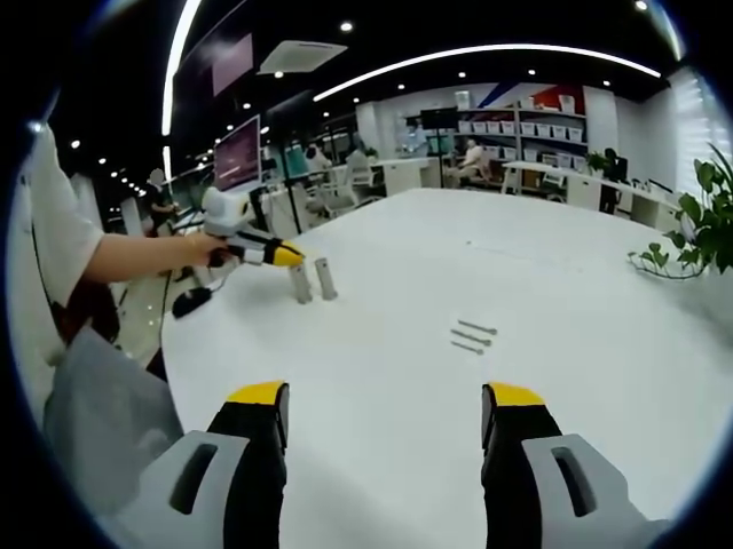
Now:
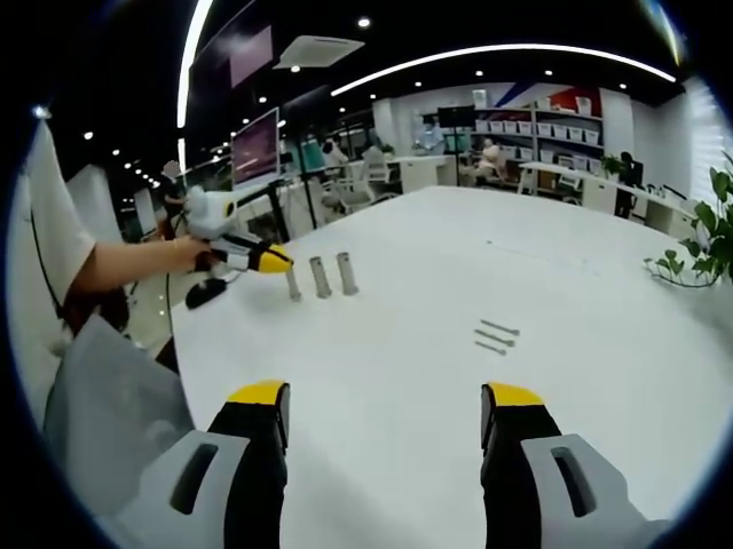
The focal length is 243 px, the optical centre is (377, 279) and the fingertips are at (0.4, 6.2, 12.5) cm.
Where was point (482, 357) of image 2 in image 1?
[460, 357]
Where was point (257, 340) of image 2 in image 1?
[243, 346]
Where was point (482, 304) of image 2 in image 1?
[463, 305]
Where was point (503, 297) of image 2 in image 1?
[482, 297]
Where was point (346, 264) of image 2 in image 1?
[324, 270]
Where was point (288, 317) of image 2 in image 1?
[275, 322]
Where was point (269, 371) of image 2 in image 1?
[254, 375]
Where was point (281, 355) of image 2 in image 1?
[266, 359]
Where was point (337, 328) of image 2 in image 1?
[319, 332]
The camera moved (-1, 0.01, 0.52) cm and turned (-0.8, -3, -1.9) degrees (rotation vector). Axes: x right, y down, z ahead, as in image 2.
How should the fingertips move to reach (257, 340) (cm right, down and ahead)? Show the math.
Same point in image 1: (243, 346)
Lens distortion: too large to triangulate
Depth by eye ~ 30.6 cm
Right of the camera ~ -17.1 cm
Down from the camera ~ 8.6 cm
Offset = (right, down, depth) - fingertips = (-17.1, 8.6, 30.6) - (0.4, 6.2, 12.5) = (-17.5, 2.4, 18.1) cm
Between the fingers? no
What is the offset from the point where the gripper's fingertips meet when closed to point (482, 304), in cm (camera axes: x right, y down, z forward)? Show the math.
Same point in image 1: (463, 305)
Lens distortion: small
Corrected for the turn = (463, 305) rotated by (0.8, 3, 1.9) degrees = (477, 305)
Shift in x = 477 - 482 = -5 px, too small to triangulate
Depth by eye ~ 31.0 cm
Right of the camera ~ 14.3 cm
Down from the camera ~ 3.4 cm
Offset = (right, down, depth) - fingertips = (14.3, 3.4, 31.0) - (0.4, 6.2, 12.5) = (13.9, -2.8, 18.5) cm
Between the fingers? no
